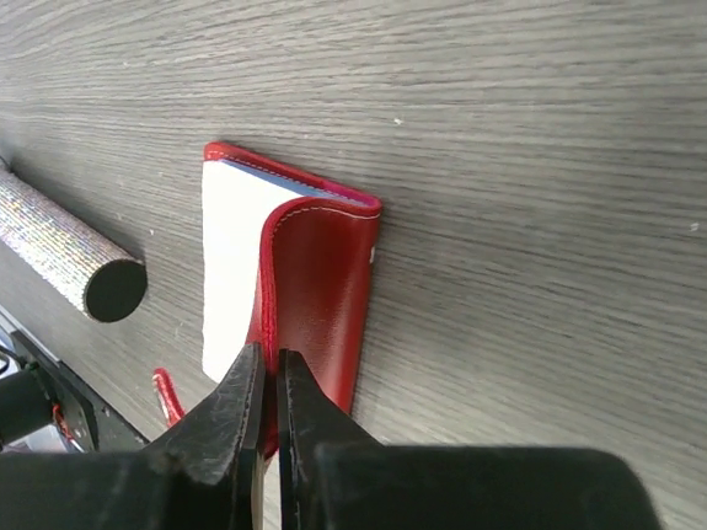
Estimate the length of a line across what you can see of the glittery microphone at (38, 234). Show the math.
Real span ~ 3.6 cm
Edges: (22, 257), (60, 207)
Span in pixels = sqrt((60 - 22)**2 + (257 - 207)**2) = 63 px
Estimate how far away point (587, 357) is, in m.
0.123
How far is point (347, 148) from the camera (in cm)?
15.5
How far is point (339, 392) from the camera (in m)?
0.179
